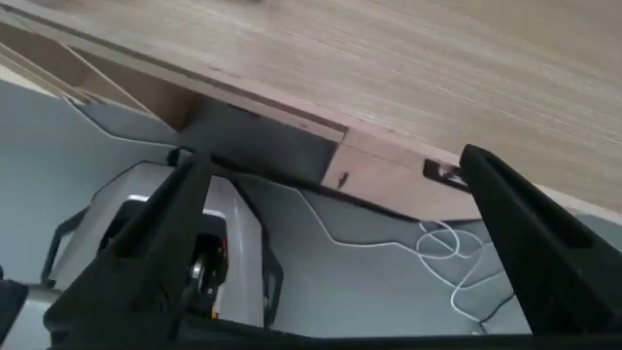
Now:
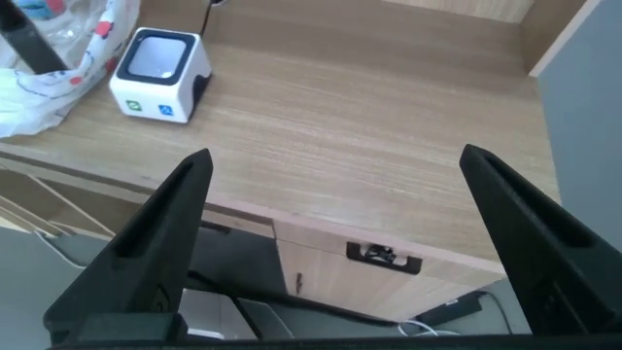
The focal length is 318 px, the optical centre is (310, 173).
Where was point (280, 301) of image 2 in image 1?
[309, 188]
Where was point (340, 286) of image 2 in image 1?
[384, 189]
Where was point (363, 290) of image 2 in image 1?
[408, 195]
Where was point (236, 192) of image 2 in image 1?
[323, 98]
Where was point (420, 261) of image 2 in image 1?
hidden
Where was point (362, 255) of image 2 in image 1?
[441, 175]
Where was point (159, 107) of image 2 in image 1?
out of view
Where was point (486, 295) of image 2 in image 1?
hidden
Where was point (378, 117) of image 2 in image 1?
[499, 12]
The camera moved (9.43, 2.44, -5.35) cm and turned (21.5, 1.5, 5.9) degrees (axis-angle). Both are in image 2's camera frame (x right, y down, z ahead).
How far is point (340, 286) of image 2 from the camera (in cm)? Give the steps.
In image 1: (384, 189)
Lens distortion: small
With the camera's turn undone = (384, 189) rotated by (-21.5, -1.5, -5.9) degrees = (389, 308)
Parallax in x = 389 - 340 = 49 px
Pixels from centre = 389 - 310 = 79 px
Depth = (focal length * move right - pixels from centre * move ahead) / parallax = (318 * 9.43 - 79 * (-5.35)) / 49 = (2998.74 - (-422.65)) / 49 = 3421.39 / 49 = 69.8 cm
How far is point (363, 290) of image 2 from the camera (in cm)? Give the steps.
In image 1: (408, 195)
Lens distortion: small
With the camera's turn undone = (408, 195) rotated by (-21.5, -1.5, -5.9) degrees = (416, 312)
Parallax in x = 416 - 363 = 53 px
Pixels from centre = 416 - 310 = 106 px
Depth = (focal length * move right - pixels from centre * move ahead) / parallax = (318 * 9.43 - 106 * (-5.35)) / 53 = (2998.74 - (-567.1)) / 53 = 3565.84 / 53 = 67.3 cm
